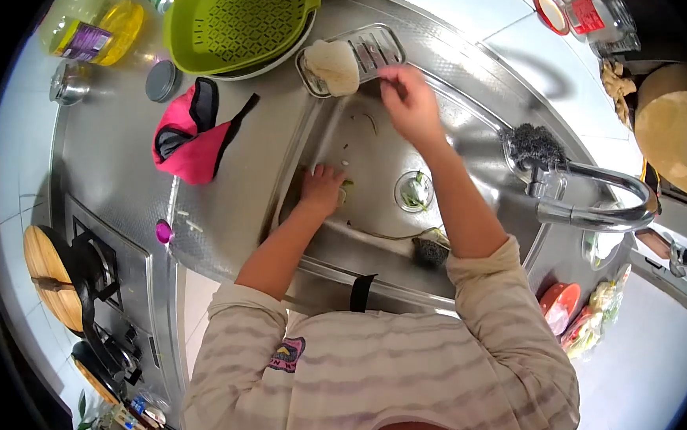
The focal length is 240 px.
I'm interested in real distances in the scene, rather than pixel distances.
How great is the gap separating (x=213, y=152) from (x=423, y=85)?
13.03 inches

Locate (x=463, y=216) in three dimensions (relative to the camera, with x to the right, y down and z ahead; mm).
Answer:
(160, 2, 297)

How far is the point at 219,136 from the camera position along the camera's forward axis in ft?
1.134

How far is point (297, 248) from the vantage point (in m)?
0.371

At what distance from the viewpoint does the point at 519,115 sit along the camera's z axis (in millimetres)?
369

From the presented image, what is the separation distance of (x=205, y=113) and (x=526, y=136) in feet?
1.937

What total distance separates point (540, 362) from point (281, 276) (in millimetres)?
338

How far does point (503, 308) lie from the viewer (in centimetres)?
21.7

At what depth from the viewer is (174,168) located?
1.070 ft

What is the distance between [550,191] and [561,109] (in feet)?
0.691

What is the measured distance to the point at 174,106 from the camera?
320 millimetres

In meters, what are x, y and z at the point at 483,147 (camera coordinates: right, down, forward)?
(0.360, -0.177, 0.540)

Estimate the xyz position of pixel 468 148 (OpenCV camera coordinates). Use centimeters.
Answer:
(32.1, -17.5, 55.5)

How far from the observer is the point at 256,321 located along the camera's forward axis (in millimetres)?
258

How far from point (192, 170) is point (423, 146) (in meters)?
0.354

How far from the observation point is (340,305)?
45.3 centimetres

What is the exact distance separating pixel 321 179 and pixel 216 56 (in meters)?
0.310

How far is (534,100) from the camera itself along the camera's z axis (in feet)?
1.166
